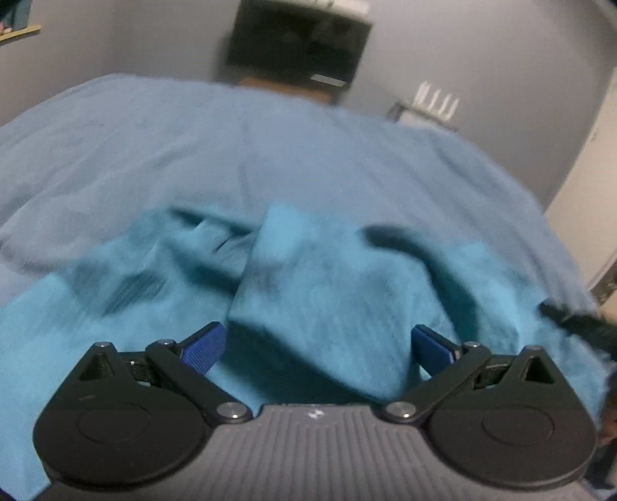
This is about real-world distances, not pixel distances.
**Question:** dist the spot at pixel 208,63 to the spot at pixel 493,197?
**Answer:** ~161.5 centimeters

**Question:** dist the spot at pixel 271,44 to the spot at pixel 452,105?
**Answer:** ~114.1 centimeters

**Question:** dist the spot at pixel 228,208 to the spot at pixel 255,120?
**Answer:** ~36.0 centimeters

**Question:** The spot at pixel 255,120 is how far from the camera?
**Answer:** ~59.2 centimeters

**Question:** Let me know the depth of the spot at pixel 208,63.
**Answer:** ~131.0 centimeters

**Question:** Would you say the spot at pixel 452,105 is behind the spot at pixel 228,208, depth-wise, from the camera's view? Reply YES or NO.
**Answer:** YES

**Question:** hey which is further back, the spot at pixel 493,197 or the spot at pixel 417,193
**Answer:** the spot at pixel 493,197

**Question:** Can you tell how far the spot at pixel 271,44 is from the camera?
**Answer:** ~119.2 centimeters

